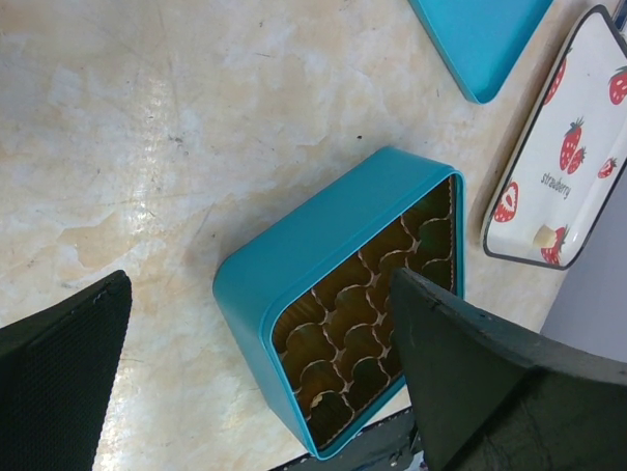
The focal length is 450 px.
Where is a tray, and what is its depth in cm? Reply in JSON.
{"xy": [590, 115], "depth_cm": 54.8}
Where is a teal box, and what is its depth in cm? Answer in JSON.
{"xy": [300, 284], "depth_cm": 25.4}
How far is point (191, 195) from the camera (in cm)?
25.8
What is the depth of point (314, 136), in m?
0.296
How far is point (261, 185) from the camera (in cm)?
28.5
